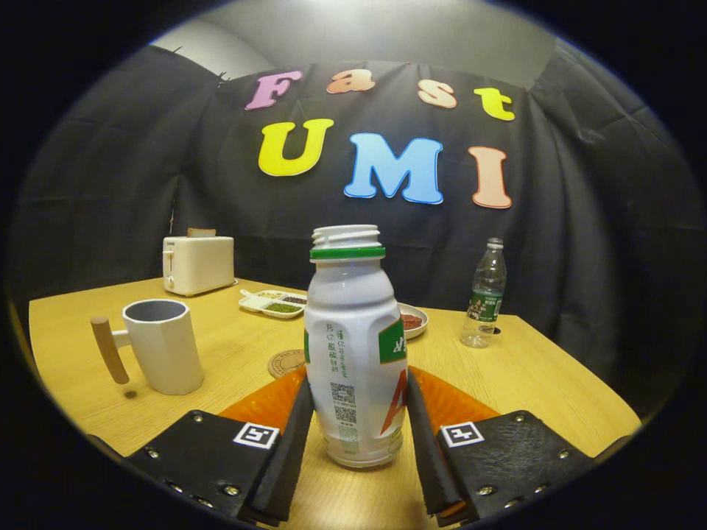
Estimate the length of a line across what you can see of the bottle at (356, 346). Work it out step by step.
Actual size ≈ 4.8 cm
Endpoints: (305, 349), (406, 345)
Apparent size = √((406 − 305)² + (349 − 345)²) = 101 px
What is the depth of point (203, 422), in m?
0.060
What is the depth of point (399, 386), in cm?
11.2
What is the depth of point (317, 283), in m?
0.107
